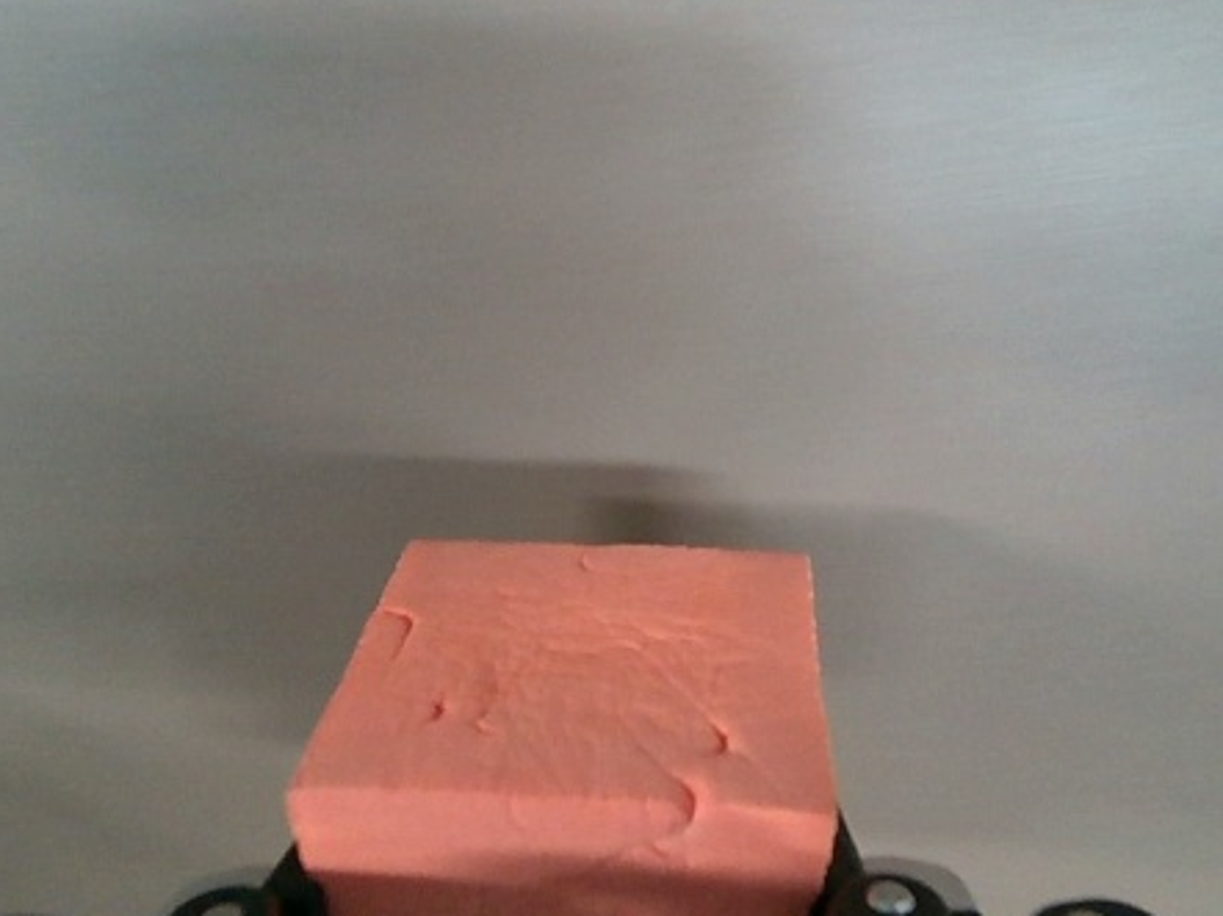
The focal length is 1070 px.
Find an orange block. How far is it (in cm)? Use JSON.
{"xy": [560, 798], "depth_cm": 12.0}
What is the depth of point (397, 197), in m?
0.19
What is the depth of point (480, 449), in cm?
20.5
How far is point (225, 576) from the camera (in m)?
0.21
